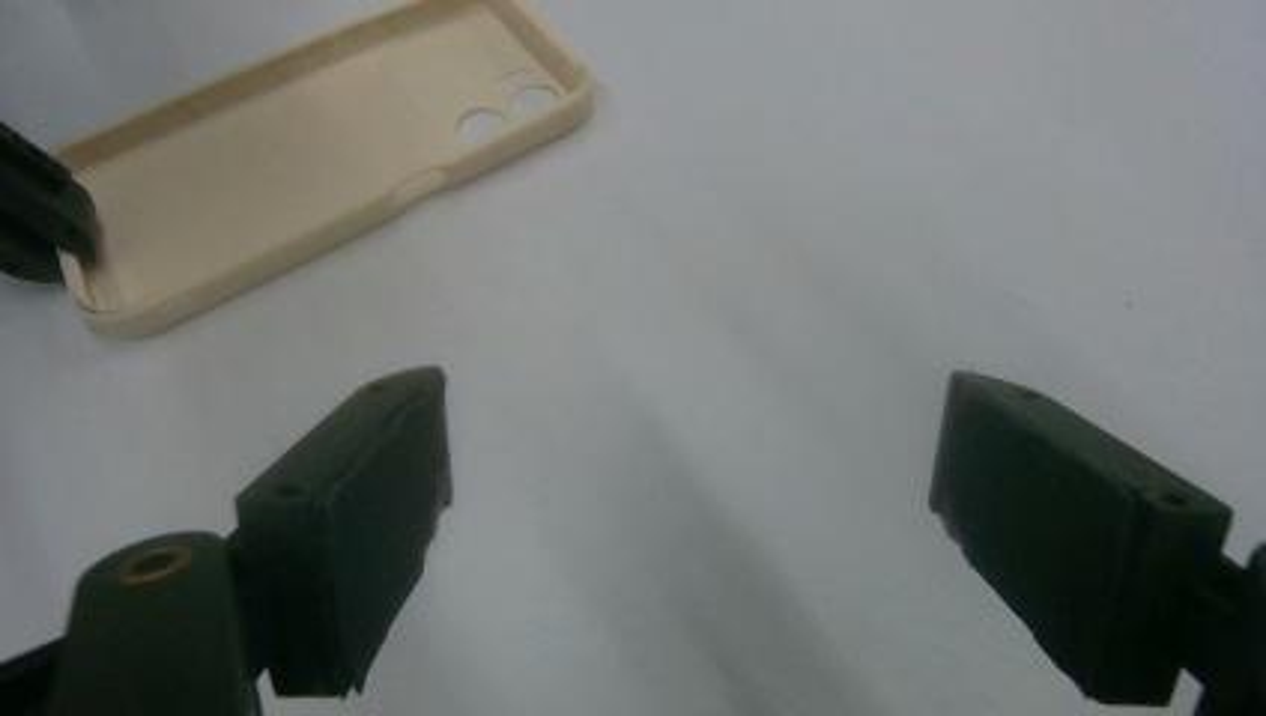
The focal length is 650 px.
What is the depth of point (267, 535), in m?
0.06
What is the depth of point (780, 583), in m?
0.15
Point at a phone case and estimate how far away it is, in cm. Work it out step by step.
Pixel: (312, 165)
Edge pixels: (60, 261), (561, 44)
Size in pixels = √((561 − 60)² + (261 − 44)²) = 546 px
Real size ≈ 17.2 cm
Distance = focal length × real size ÷ size in pixels = 650 × 17.2 ÷ 546 = 20.5 cm
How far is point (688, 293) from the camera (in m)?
0.19
